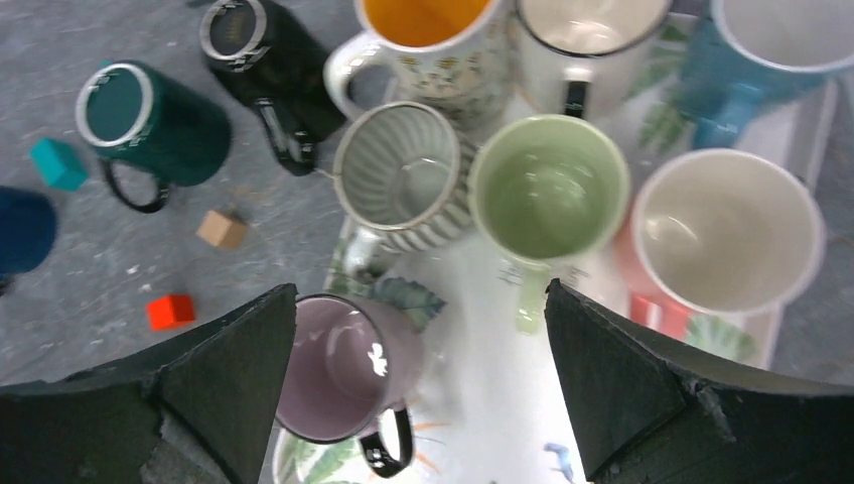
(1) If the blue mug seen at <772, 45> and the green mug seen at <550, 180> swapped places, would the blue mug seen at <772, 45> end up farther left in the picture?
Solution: Yes
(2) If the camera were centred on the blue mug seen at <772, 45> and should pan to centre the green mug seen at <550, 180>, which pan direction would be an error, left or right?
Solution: Right
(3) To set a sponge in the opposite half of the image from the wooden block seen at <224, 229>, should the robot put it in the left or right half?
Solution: Right
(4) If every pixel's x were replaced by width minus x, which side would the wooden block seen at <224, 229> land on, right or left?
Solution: Right
